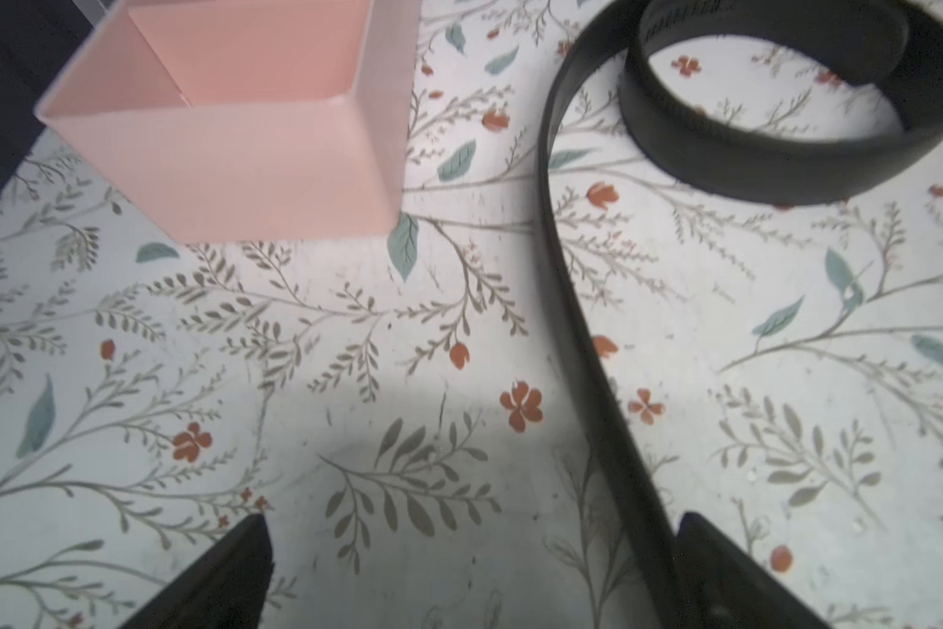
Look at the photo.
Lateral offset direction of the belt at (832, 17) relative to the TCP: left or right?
Right, that's it.
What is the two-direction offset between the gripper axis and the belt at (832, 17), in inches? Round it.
Move the gripper 8 inches right and 5 inches up.
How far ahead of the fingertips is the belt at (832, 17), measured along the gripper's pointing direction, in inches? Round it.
About 8 inches.
